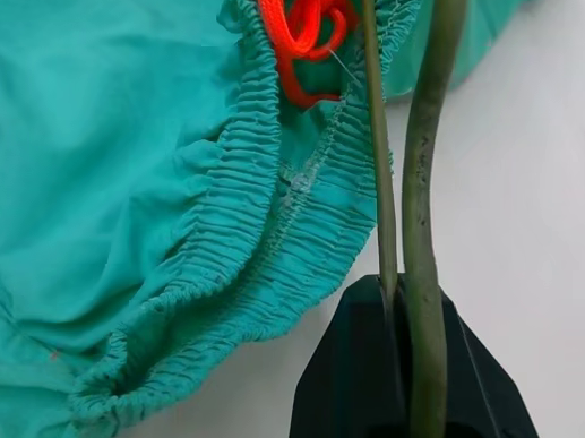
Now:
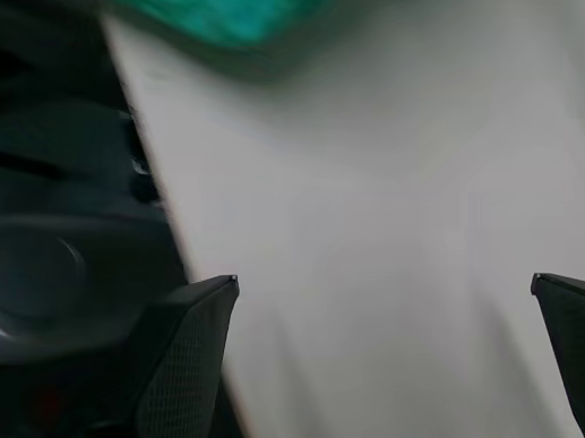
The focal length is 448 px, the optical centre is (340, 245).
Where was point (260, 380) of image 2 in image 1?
out of view
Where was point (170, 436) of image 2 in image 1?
on the gripper
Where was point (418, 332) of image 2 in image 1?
out of view
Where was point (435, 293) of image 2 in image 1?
out of view
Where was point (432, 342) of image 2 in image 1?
out of view
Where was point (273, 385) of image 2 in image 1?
out of view
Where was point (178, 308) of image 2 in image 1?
on the gripper
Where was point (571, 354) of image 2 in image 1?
on the gripper
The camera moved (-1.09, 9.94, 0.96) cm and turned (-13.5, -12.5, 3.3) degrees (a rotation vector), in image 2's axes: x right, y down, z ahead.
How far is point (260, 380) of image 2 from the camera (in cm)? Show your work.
Same point in image 1: out of view, so can't triangulate
Depth ≈ 15.3 cm
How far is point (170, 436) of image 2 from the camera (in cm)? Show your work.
Same point in image 1: it moves with the camera, so can't triangulate
Depth ≈ 6.5 cm
